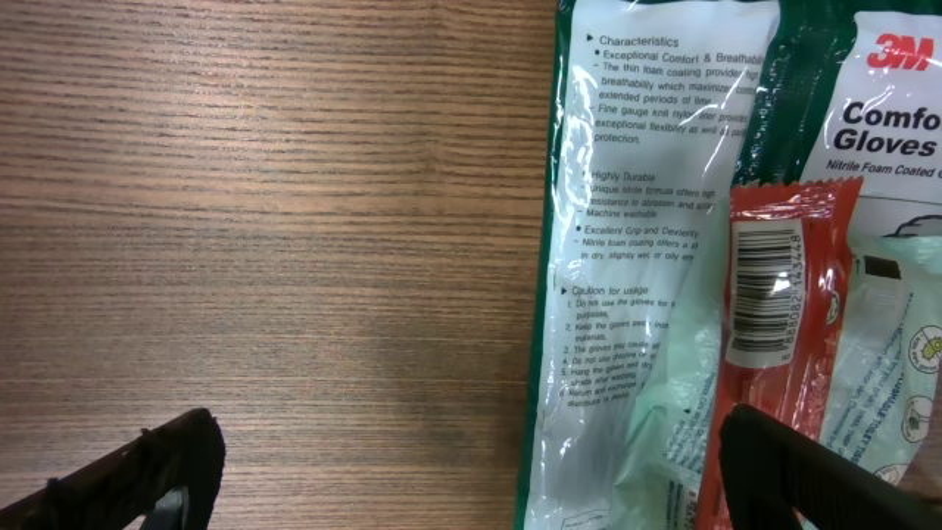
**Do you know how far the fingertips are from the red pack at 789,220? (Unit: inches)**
around 3.1 inches

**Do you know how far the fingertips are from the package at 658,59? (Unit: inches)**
around 4.1 inches

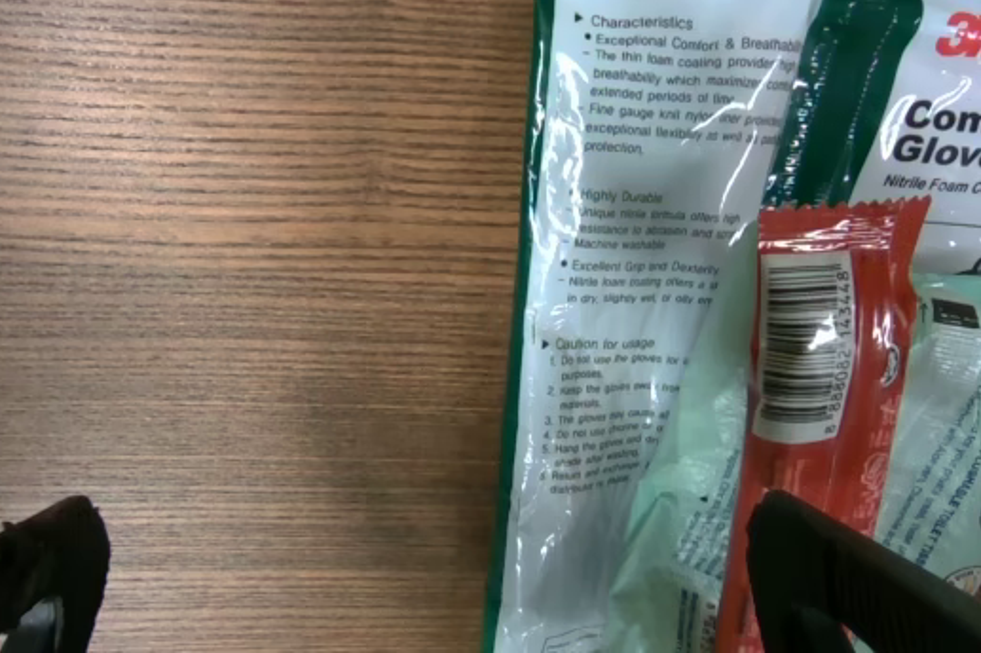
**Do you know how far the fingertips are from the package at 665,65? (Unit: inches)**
around 4.0 inches

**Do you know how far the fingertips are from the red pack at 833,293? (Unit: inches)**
around 3.0 inches

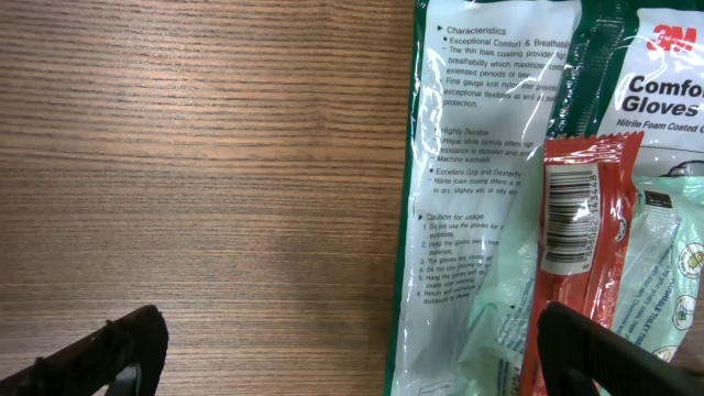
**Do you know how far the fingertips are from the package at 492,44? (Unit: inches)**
around 4.1 inches

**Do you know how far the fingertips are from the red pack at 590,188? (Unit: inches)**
around 3.0 inches

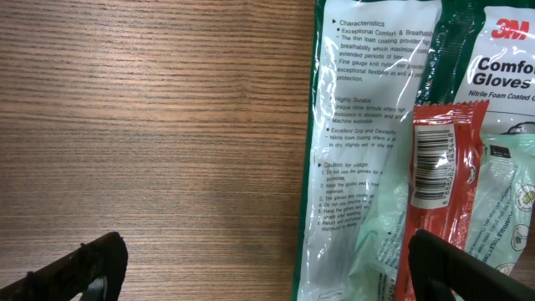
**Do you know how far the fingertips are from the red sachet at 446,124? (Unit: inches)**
around 3.1 inches

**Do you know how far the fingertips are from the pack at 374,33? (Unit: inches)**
around 4.1 inches

